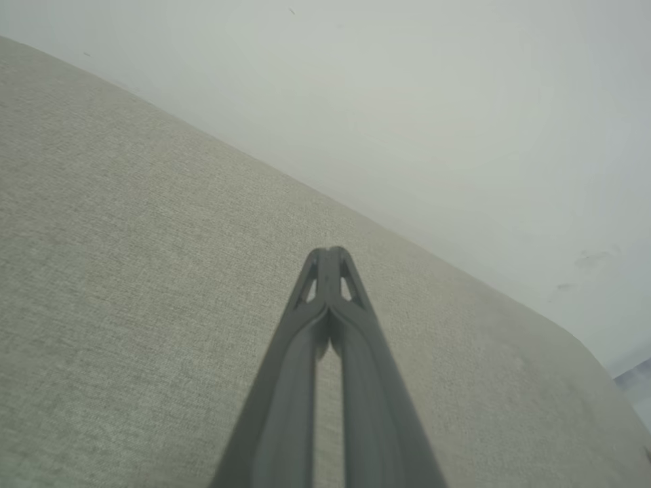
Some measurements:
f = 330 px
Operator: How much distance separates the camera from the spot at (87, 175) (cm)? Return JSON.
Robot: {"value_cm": 24.8}
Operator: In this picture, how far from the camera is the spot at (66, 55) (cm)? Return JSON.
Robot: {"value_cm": 55.3}
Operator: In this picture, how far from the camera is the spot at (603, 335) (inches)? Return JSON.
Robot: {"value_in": 35.8}
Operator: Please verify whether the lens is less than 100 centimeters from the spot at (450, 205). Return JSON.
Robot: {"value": true}
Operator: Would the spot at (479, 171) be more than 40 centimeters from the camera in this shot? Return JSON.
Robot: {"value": true}
